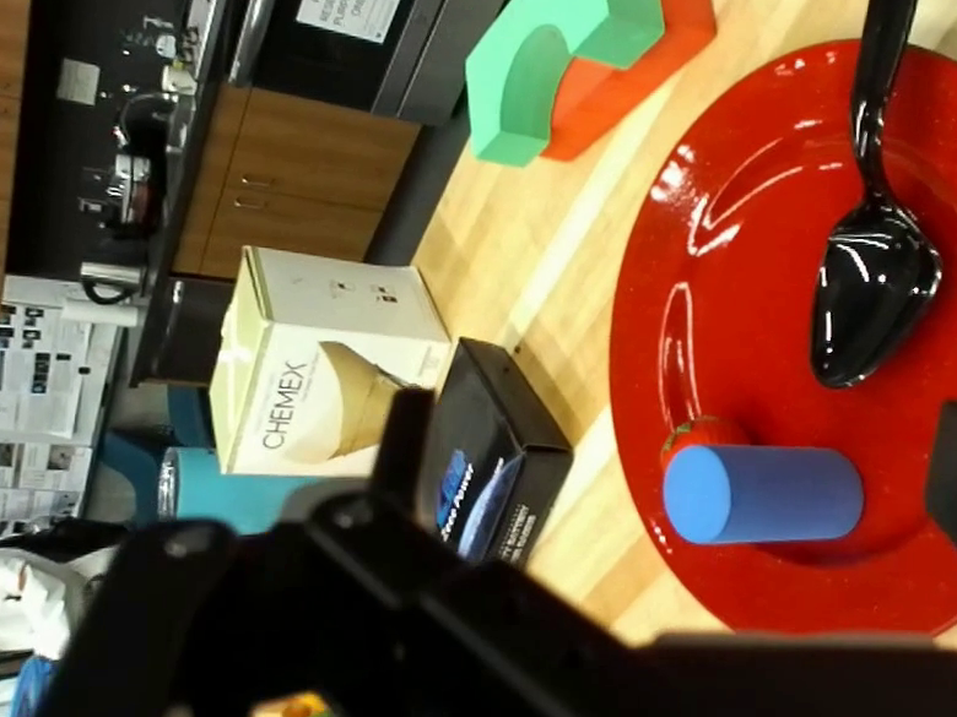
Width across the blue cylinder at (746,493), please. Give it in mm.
Approx. 38 millimeters
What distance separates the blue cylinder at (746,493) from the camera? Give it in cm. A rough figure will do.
Approx. 35 centimeters
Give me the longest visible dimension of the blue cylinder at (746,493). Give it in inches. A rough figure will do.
Approx. 3 inches
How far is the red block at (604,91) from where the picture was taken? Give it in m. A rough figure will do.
Approx. 0.52 meters
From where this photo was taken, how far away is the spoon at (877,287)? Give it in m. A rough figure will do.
Approx. 0.35 meters
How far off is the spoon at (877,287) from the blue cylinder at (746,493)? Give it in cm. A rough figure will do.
Approx. 10 centimeters
